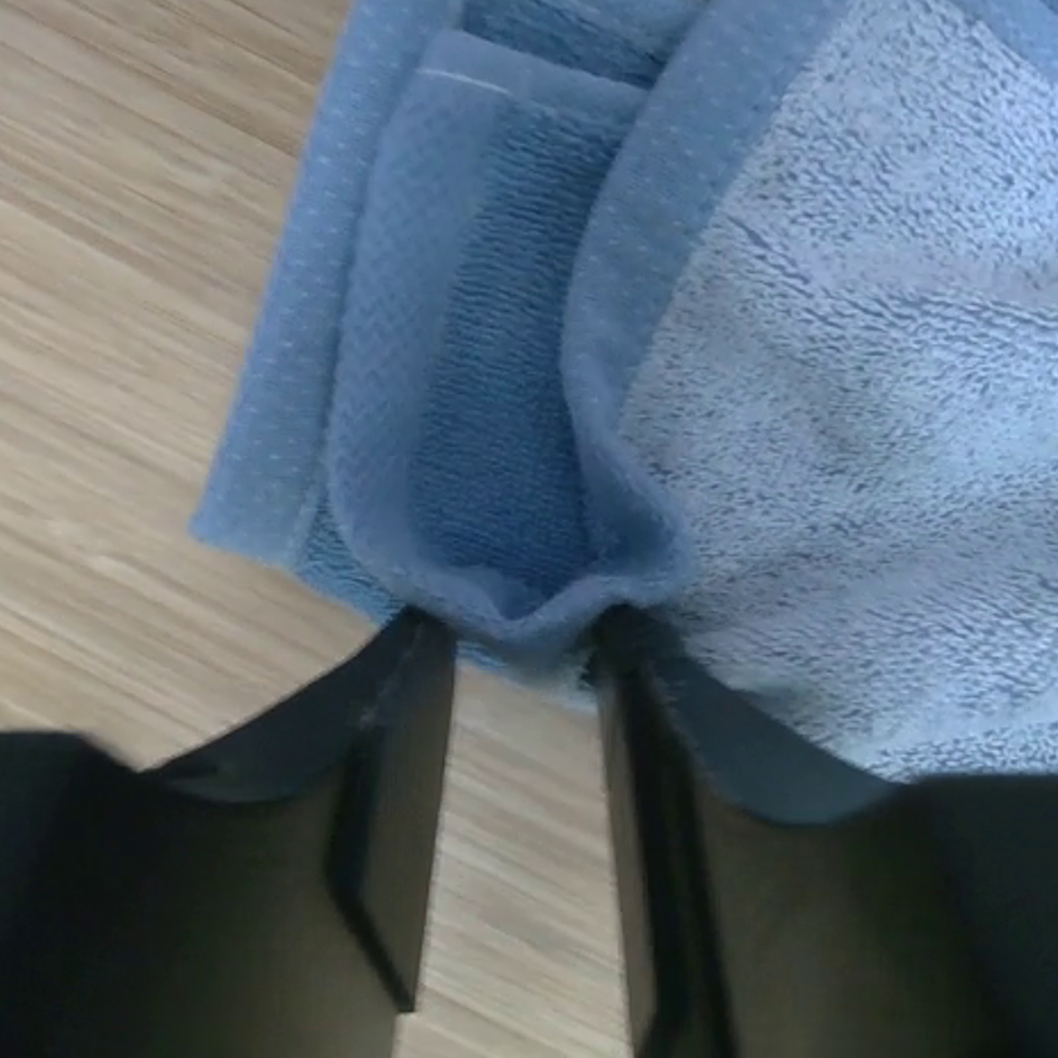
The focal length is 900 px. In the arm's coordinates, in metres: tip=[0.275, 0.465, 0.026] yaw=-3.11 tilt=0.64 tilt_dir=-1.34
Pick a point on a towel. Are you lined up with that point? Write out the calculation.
Towel: pixel (796, 311)
Where the gripper would land if it went straight down: (522, 617)
Error right in the image ≈ 0.040 m
Error up in the image ≈ 0.051 m
Image right, in the arm's axes = (cos(yaw), sin(yaw)) = (cos(-3.11), sin(-3.11)) = (-1.000, -0.032)
Image up, in the arm's axes = (-sin(yaw), cos(yaw)) = (0.032, -1.000)
Move = error right × image right + error up × image up = 0.040 × (-1.000, -0.032) + 0.051 × (0.032, -1.000) = (-0.038, -0.052) m
Target = tip + move = (0.275, 0.465) + (-0.038, -0.052) = (0.237, 0.413) m
Distance to move = √((-0.038)² + (-0.052)²) = 0.064 m
Lined up (within 0.02 m)? 0.064 ≥ 0.02, so no
